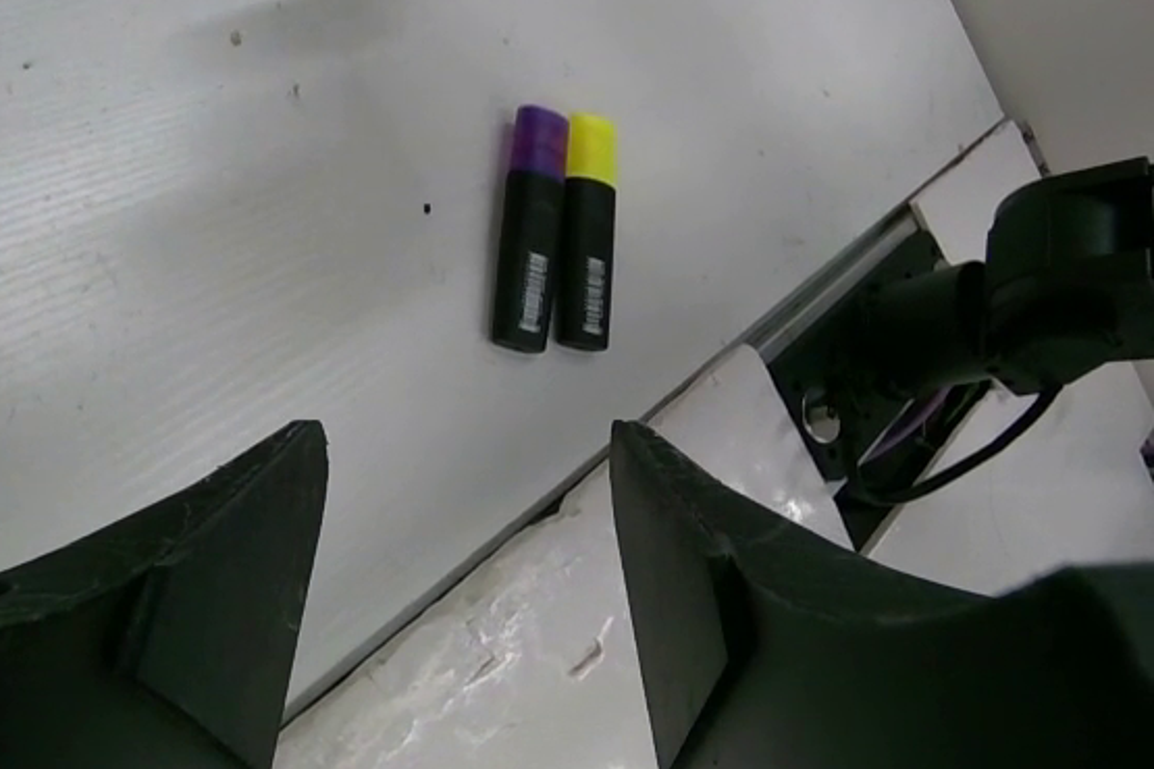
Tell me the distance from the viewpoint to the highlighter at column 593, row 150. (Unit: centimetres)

35.5 cm

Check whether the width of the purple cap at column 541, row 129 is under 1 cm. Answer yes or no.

no

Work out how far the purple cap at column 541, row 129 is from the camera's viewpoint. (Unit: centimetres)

34.3 cm

